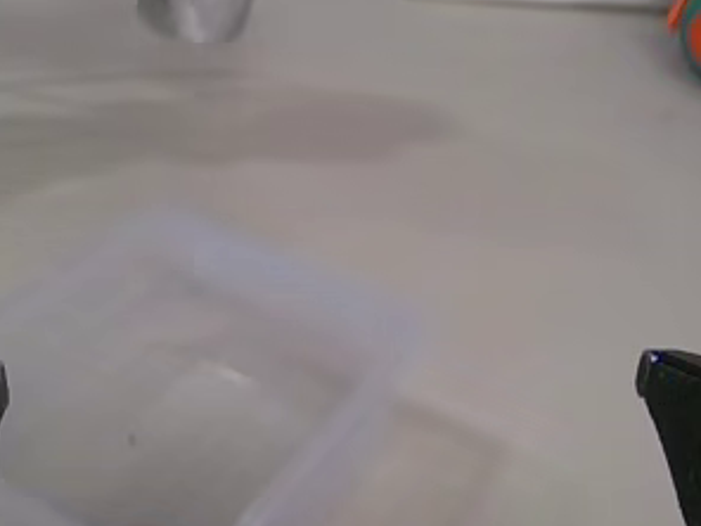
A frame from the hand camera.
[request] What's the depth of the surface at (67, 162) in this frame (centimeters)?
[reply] 40.5cm
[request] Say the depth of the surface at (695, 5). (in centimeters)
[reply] 55.3cm
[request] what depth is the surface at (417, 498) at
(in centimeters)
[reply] 27.6cm
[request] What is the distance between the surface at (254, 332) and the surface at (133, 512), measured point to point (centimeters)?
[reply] 8.8cm
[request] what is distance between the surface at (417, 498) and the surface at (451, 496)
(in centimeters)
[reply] 1.0cm
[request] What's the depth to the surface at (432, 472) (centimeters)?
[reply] 28.5cm
